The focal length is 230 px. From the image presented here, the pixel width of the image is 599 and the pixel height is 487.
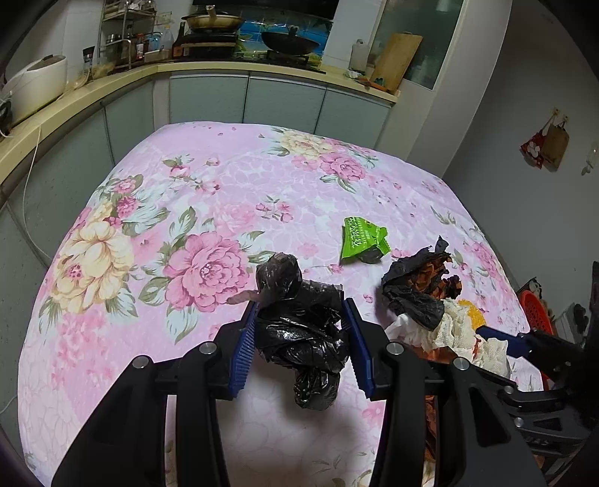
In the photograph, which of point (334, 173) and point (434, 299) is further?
point (334, 173)

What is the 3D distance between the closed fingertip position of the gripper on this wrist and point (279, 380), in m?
0.059

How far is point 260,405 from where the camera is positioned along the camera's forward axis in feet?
0.416

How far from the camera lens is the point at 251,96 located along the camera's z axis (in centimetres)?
86.0

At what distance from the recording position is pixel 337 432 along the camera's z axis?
0.121m

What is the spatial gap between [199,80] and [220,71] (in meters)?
0.100

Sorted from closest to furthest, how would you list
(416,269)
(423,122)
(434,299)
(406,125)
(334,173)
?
(434,299) → (416,269) → (334,173) → (423,122) → (406,125)

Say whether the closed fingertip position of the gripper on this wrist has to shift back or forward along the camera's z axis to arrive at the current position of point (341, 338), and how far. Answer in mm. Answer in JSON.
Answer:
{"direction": "back", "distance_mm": 33}

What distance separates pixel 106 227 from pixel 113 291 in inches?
3.13

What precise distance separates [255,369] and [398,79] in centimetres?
132.8

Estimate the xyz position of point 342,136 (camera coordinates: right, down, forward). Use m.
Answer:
(0.231, -0.596, 1.109)

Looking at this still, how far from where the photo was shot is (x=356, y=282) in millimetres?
215

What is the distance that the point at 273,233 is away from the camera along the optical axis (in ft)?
0.756

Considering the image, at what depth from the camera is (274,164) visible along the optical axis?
1.026 ft

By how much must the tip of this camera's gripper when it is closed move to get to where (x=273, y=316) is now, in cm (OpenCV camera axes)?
(-1.1, -0.5, -3.1)

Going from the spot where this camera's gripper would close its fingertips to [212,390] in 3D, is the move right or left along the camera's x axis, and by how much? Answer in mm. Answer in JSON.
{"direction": "left", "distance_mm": 28}

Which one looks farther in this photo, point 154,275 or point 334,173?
point 334,173

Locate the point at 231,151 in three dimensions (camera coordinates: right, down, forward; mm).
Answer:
(-98, -142, 308)

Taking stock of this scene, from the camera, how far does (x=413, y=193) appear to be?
360 millimetres

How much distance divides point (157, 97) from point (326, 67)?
3.529 feet

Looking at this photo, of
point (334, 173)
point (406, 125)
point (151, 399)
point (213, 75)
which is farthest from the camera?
point (406, 125)

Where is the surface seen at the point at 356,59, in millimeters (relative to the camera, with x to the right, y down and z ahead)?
(386, -1260, 1110)

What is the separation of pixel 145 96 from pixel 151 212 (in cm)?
86.8

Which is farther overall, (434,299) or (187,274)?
(187,274)

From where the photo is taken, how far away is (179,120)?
0.861m

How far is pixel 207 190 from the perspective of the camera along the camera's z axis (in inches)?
9.73

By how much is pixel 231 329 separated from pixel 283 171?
10.20 inches
